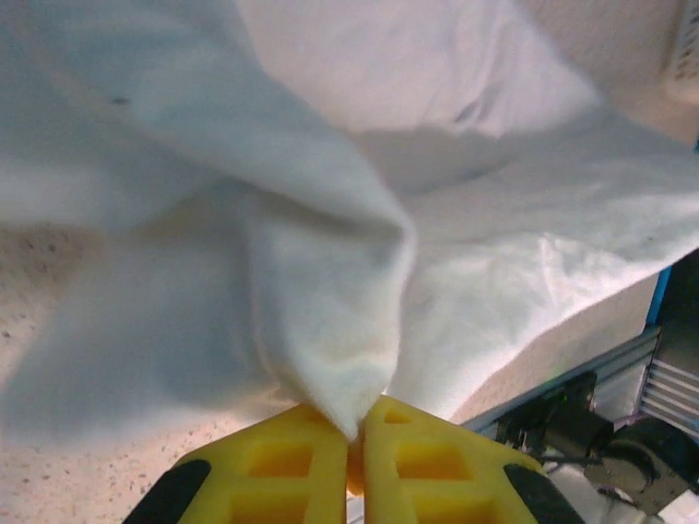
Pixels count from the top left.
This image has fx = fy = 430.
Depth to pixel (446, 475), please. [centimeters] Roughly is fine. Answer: 7 cm from the camera.
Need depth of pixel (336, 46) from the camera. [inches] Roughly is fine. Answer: Maybe 9 in.
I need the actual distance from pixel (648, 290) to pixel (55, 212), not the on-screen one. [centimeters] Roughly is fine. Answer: Around 71 cm, point to point.
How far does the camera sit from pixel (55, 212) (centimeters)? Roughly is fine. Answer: Around 18 cm.
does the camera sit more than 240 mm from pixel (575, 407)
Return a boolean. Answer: true
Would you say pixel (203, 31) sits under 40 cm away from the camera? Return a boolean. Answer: true
